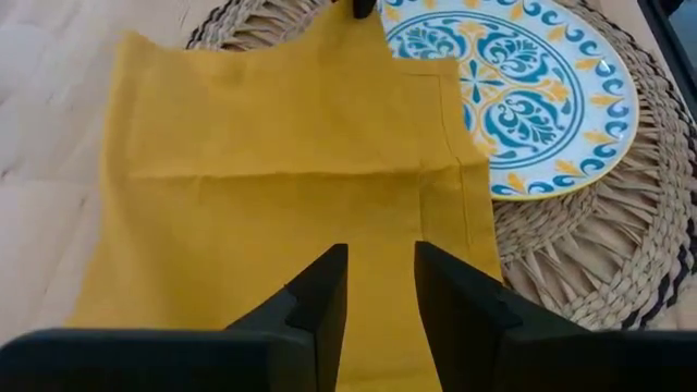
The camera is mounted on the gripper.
Q1. The cloth at (289, 148) or the plate at (550, 101): which one is nearer the fingertips?
A1. cloth

